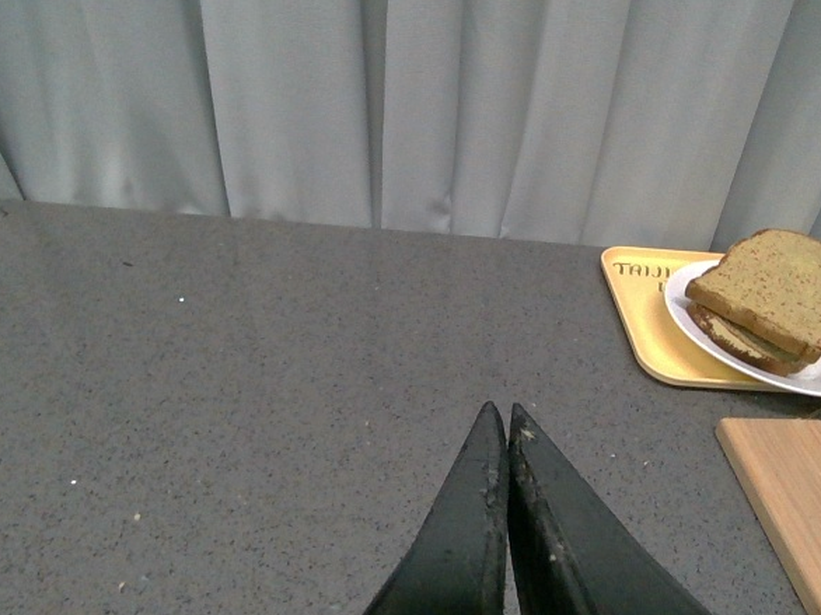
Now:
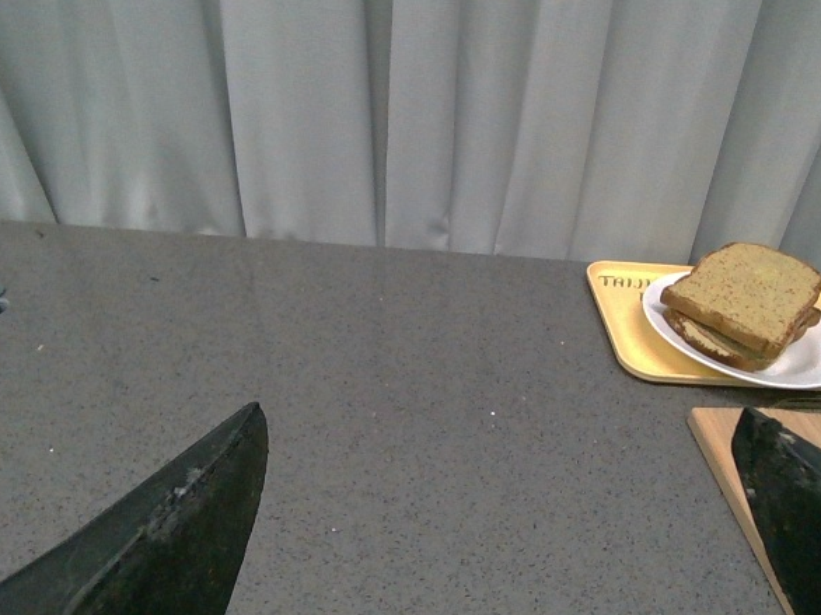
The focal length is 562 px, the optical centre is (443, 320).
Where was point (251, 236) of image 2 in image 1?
[235, 215]
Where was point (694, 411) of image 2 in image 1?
[723, 422]
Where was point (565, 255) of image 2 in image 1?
[577, 240]
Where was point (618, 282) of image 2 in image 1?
[635, 270]
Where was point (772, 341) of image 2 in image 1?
[812, 344]
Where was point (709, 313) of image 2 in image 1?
[741, 310]
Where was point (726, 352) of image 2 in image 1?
[758, 354]
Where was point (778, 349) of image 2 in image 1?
[818, 353]
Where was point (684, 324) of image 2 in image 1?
[711, 321]
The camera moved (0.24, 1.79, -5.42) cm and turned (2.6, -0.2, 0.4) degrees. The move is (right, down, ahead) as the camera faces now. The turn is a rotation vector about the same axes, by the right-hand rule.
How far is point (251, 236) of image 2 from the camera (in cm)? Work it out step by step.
Same point in image 1: (235, 215)
Lens distortion: small
Without the rotation = (235, 215) rotated by (-2.6, 0.2, -0.4) degrees = (238, 243)
Disparity in x = 238 - 251 = -13 px
Pixels from centre = 238 - 443 = -205 px
Depth = (focal length * move right - pixels from centre * move ahead) / disparity = (562 * 0.24 - (-205) * (-5.42)) / (-13) = (134.88 - 1111.1) / (-13) = -976.22 / (-13) = 75.1 cm
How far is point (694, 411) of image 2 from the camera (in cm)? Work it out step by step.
Same point in image 1: (723, 422)
Lens distortion: small
Without the rotation = (723, 422) rotated by (-2.6, 0.2, -0.4) degrees = (729, 447)
Disparity in y = 447 - 411 = 36 px
Pixels from centre = 447 - 320 = 127 px
Depth = (focal length * move down - pixels from centre * move ahead) / disparity = (562 * 1.79 - 127 * (-5.42)) / 36 = (1005.98 - (-688.34)) / 36 = 1694.32 / 36 = 47.1 cm
